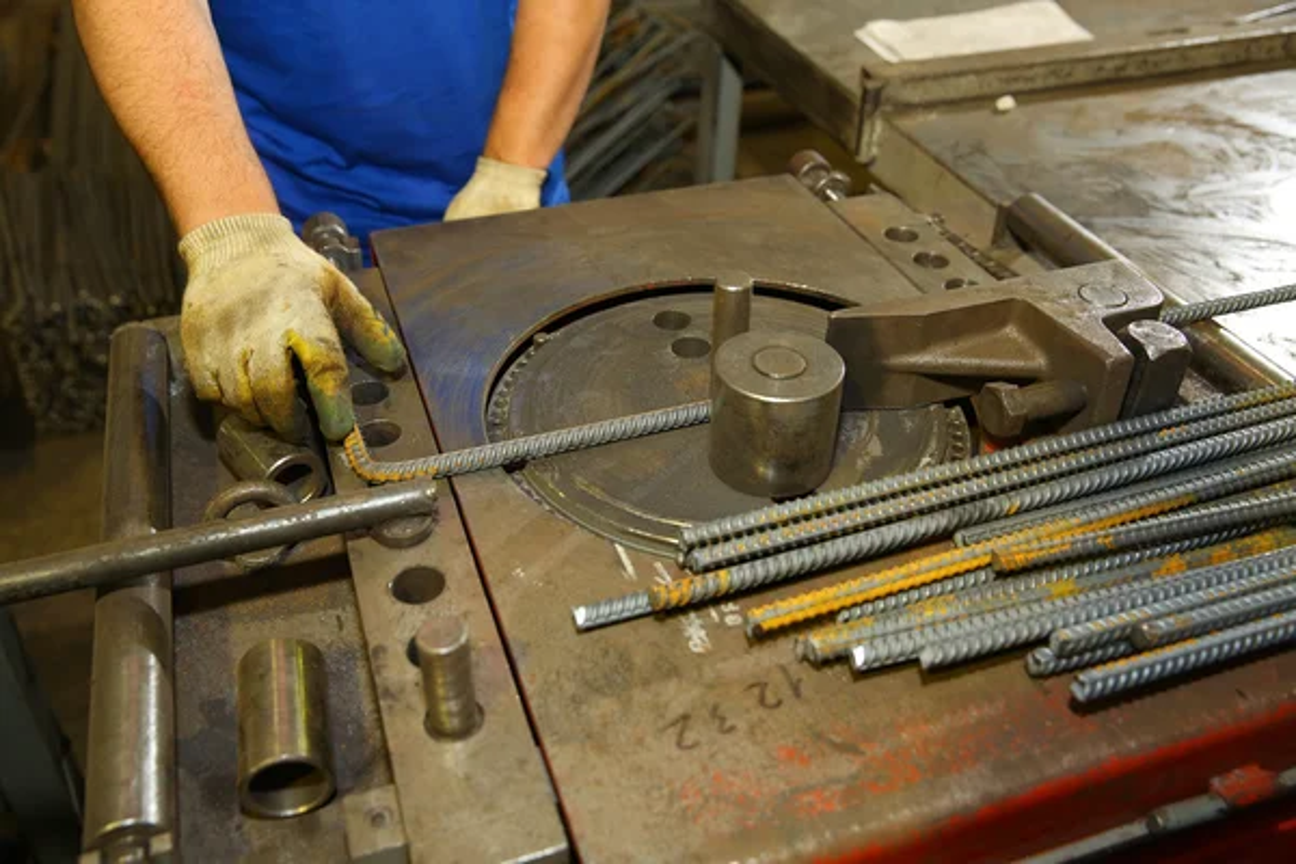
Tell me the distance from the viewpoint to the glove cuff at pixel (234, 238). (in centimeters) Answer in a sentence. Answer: The camera is separated from the glove cuff at pixel (234, 238) by 132 centimeters.
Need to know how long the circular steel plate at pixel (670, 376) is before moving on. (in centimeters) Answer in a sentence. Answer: At full length, the circular steel plate at pixel (670, 376) measures close to 38 centimeters.
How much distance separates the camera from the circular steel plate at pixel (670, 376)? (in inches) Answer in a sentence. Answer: The estimated depth of the circular steel plate at pixel (670, 376) from the camera is 51 inches.
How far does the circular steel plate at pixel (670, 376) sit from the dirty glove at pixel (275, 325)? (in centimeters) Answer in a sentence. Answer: Taking depth into account, the dirty glove at pixel (275, 325) and the circular steel plate at pixel (670, 376) are 32 centimeters apart.
